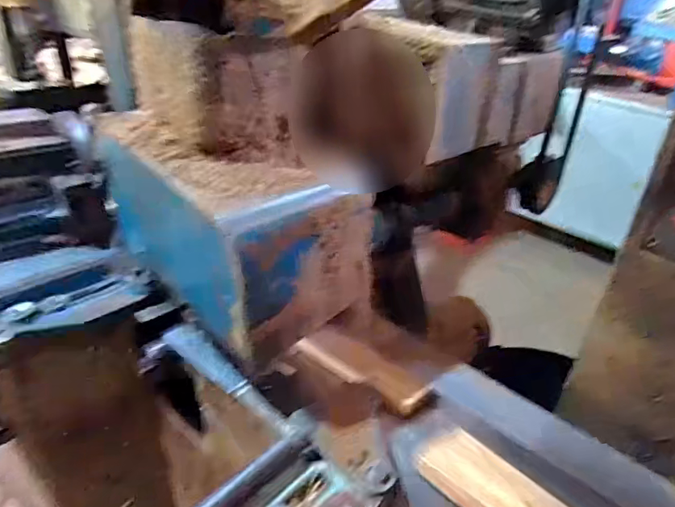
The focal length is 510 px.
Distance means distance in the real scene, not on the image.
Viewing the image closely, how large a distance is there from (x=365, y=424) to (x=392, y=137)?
338 mm

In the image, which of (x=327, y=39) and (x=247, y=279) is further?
(x=327, y=39)

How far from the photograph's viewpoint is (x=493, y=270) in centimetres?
229.3

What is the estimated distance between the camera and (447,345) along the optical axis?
1.06 meters

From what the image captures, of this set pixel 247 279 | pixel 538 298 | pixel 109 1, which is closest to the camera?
pixel 247 279

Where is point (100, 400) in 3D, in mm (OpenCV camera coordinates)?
(-347, 219, 758)

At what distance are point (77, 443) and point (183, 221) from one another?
1.455ft

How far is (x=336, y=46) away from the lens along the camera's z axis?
0.56 meters

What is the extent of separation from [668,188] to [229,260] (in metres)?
0.39

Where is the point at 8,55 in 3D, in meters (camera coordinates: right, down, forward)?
(-0.729, -0.434, 1.249)

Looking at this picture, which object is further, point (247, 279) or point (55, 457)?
point (55, 457)

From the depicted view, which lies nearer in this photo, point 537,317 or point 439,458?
point 439,458

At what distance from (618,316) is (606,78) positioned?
6.968 ft

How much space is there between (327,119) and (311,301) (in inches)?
8.10

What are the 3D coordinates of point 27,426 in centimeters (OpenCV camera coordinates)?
(-40.7, 23.1, 68.6)

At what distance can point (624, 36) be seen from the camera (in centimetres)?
224.5

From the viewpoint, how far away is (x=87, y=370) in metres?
0.73

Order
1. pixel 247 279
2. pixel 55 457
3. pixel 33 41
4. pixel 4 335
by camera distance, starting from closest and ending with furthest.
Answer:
pixel 247 279 → pixel 4 335 → pixel 55 457 → pixel 33 41

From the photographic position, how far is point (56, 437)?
0.72m

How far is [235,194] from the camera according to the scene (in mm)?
479

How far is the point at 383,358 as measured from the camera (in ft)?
1.87

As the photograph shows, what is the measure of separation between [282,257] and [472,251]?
1953 mm

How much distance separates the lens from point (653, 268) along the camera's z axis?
17.86 inches
